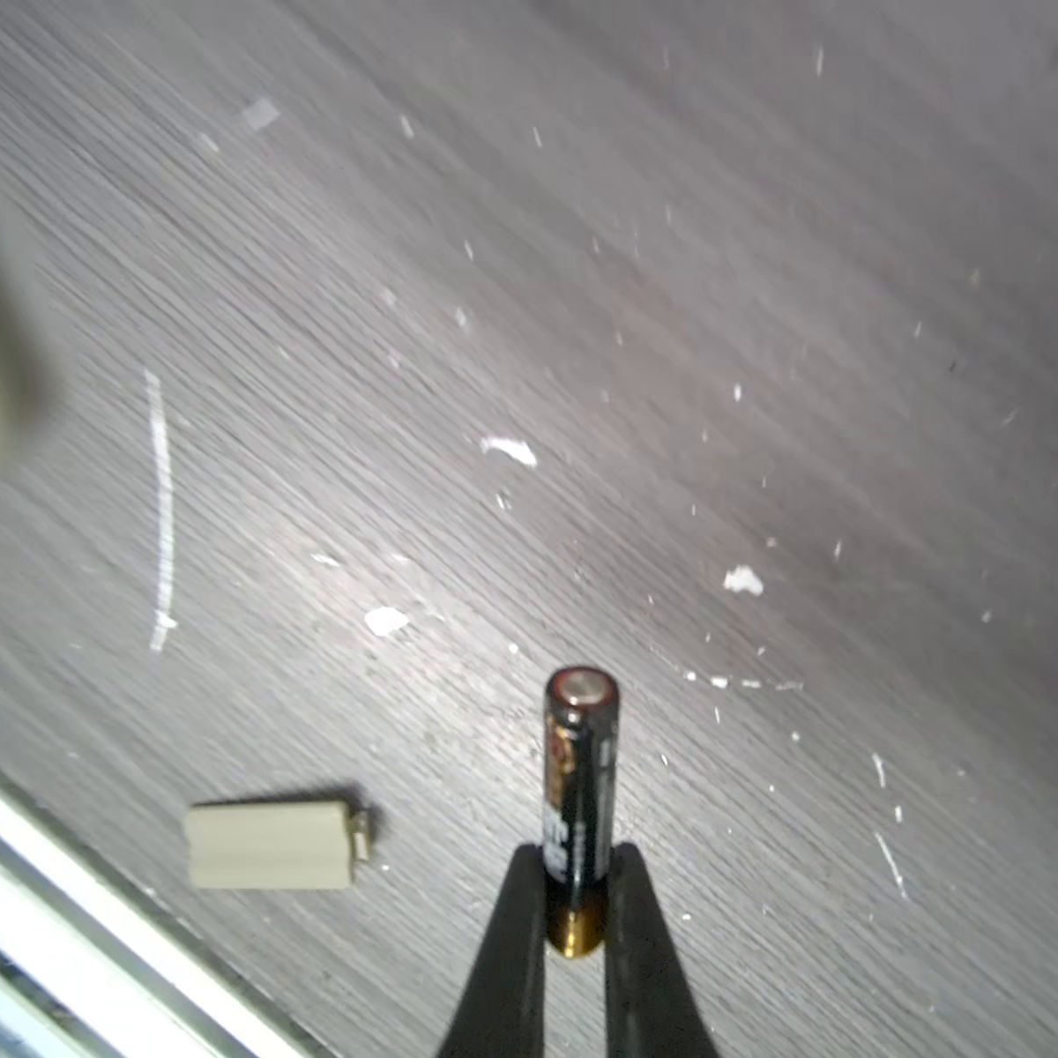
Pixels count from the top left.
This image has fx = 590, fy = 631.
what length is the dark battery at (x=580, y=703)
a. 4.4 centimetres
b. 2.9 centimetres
a.

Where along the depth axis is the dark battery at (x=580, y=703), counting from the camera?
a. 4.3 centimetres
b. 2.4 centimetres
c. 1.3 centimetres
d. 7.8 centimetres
d.

